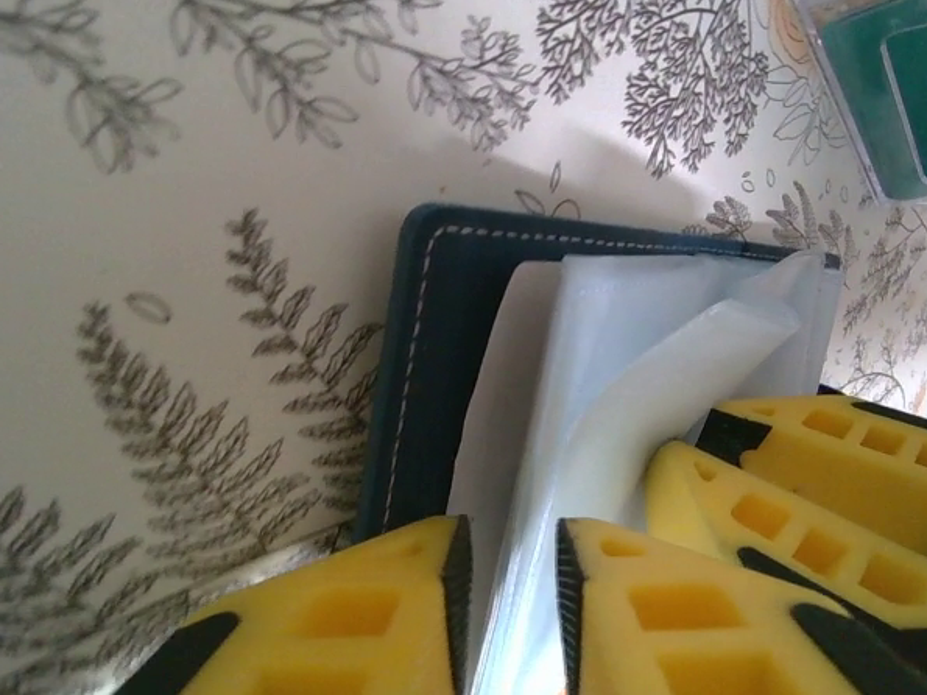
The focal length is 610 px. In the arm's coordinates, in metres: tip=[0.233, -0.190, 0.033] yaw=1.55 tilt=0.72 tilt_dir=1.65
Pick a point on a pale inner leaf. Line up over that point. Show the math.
Pale inner leaf: at (502, 415)
Spot straight below the gripper: (470, 508)
Gap right in the image ≈ 0.007 m
Gap up in the image ≈ 0.016 m
Image right, in the arm's axes = (cos(yaw), sin(yaw)) = (cos(1.55), sin(1.55)) = (0.021, 1.000)
Image up, in the arm's axes = (-sin(yaw), cos(yaw)) = (-1.000, 0.021)
Move = gap right * image right + gap up * image up = 0.007 * (0.021, 1.000) + 0.016 * (-1.000, 0.021) = (-0.016, 0.007) m
Goal = tip + move = (0.233, -0.190) + (-0.016, 0.007) = (0.217, -0.183) m
Distance to move = sqrt((-0.016)^2 + 0.007^2) = 0.017 m
Lined up before moving (within 0.02 m)? 0.017 < 0.02, so yes
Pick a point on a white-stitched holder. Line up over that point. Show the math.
White-stitched holder: at (429, 368)
Spot straight below the gripper: (470, 508)
Gap right in the image ≈ -0.006 m
Gap up in the image ≈ 0.028 m
Image right, in the arm's axes = (cos(yaw), sin(yaw)) = (cos(1.55), sin(1.55)) = (0.021, 1.000)
Image up, in the arm's axes = (-sin(yaw), cos(yaw)) = (-1.000, 0.021)
Move = gap right * image right + gap up * image up = -0.006 * (0.021, 1.000) + 0.028 * (-1.000, 0.021) = (-0.028, -0.005) m
Goal = tip + move = (0.233, -0.190) + (-0.028, -0.005) = (0.205, -0.195) m
Distance to move = sqrt((-0.028)^2 + (-0.005)^2) = 0.028 m
Lined up before moving (within 0.02 m)? 0.028 >= 0.02, so no
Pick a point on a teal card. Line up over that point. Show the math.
Teal card: at (919, 70)
Spot straight below the gripper: (470, 508)
Gap right in the image ≈ 0.125 m
Gap up in the image ≈ 0.067 m
Image right, in the arm's axes = (cos(yaw), sin(yaw)) = (cos(1.55), sin(1.55)) = (0.021, 1.000)
Image up, in the arm's axes = (-sin(yaw), cos(yaw)) = (-1.000, 0.021)
Move = gap right * image right + gap up * image up = 0.125 * (0.021, 1.000) + 0.067 * (-1.000, 0.021) = (-0.064, 0.126) m
Goal = tip + move = (0.233, -0.190) + (-0.064, 0.126) = (0.169, -0.064) m
Distance to move = sqrt((-0.064)^2 + 0.126^2) = 0.141 m
Lined up before moving (within 0.02 m)? 0.141 >= 0.02, so no
